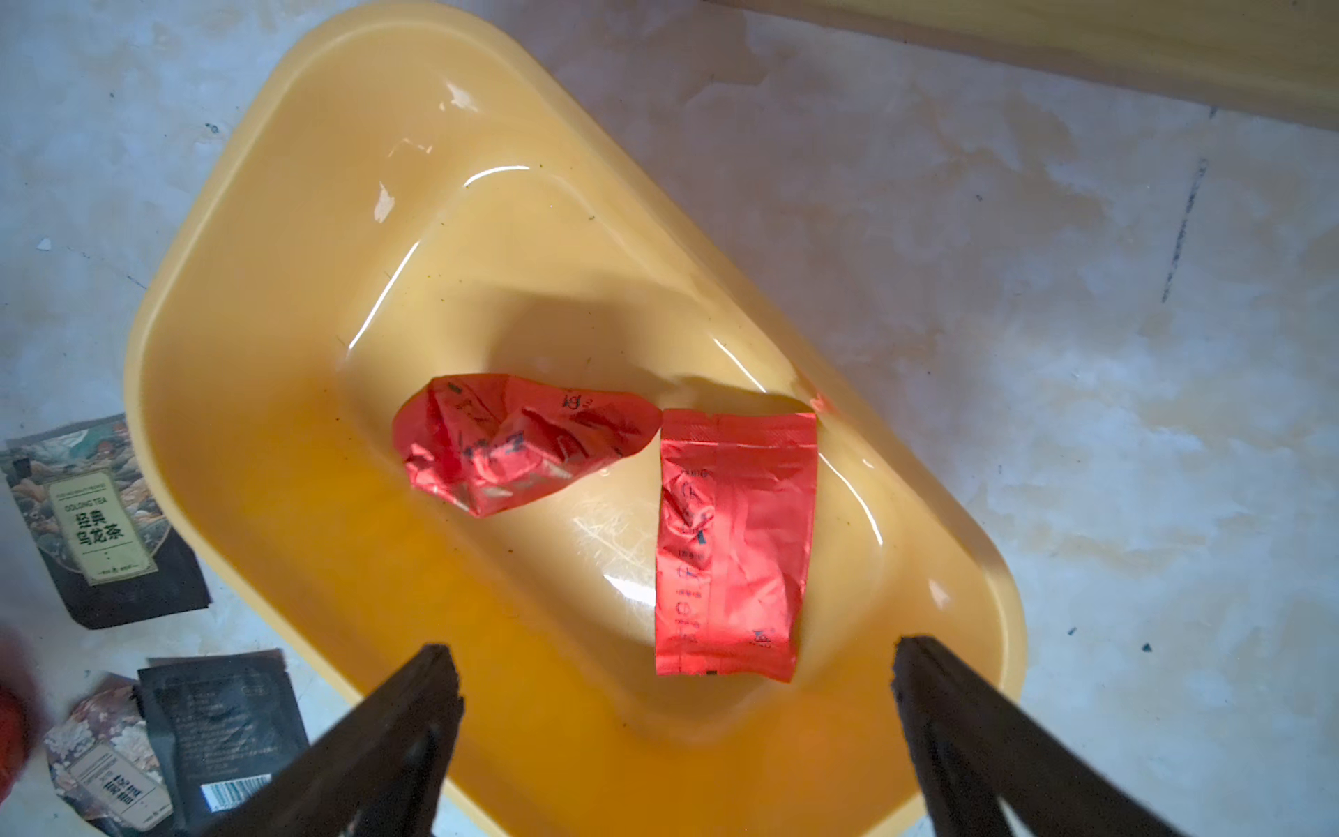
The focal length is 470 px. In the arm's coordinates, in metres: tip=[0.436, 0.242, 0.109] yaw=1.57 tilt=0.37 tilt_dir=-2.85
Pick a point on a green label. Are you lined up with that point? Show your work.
Green label: at (114, 559)
Going straight down, the gripper lands at: (695, 545)
Error right in the image: about -0.283 m
Error up in the image: about -0.029 m
Image right, in the arm's axes = (cos(yaw), sin(yaw)) = (cos(1.57), sin(1.57)) = (0.001, 1.000)
Image up, in the arm's axes = (-sin(yaw), cos(yaw)) = (-1.000, 0.001)
Move = error right * image right + error up * image up = -0.283 * (0.001, 1.000) + (-0.029) * (-1.000, 0.001) = (0.029, -0.283) m
New position = tip + move = (0.436, 0.242) + (0.029, -0.283) = (0.465, -0.041) m
Distance to move = sqrt(0.029^2 + (-0.283)^2) = 0.284 m
Lined up (within 0.02 m)? 0.284 >= 0.02, so no
